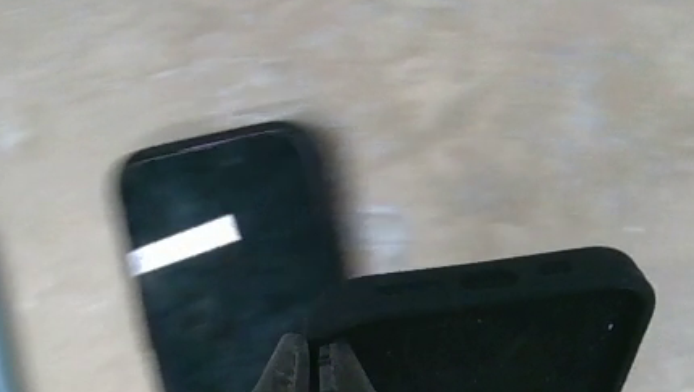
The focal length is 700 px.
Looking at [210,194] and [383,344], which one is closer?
[383,344]

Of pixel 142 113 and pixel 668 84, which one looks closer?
pixel 668 84

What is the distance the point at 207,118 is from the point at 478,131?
9.2cm

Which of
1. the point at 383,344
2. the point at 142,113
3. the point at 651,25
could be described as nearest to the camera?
the point at 383,344

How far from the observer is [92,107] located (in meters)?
0.250

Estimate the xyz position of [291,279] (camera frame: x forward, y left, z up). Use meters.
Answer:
(0.233, 0.019, -0.028)

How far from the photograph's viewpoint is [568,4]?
22.6 cm

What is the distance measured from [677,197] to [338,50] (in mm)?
118

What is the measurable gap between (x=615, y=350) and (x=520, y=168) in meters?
0.092

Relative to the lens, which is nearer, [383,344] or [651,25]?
[383,344]

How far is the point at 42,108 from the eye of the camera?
9.95 inches

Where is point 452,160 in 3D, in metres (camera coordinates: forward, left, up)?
(0.235, -0.034, 0.011)

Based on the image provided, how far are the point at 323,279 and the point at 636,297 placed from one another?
112mm

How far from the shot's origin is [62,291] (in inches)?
10.16

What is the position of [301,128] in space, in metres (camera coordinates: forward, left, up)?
(0.234, 0.015, 0.022)

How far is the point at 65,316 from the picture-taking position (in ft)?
0.849

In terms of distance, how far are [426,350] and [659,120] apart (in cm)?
12.9

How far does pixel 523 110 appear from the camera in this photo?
23.1 centimetres

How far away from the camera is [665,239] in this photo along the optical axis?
0.228 meters

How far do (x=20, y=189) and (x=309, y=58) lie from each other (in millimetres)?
118

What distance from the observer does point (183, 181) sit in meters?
0.236

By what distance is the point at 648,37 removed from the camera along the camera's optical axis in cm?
22.4

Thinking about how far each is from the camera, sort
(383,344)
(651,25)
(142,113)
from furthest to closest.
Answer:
(142,113) → (651,25) → (383,344)
